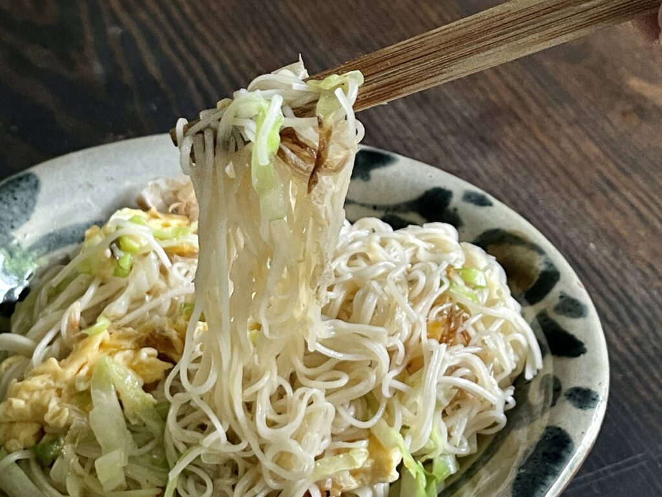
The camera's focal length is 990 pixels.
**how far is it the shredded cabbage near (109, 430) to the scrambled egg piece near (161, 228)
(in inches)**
Just about 3.4 in.

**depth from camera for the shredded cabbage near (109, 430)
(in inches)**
It's roughly 12.5 in from the lens.

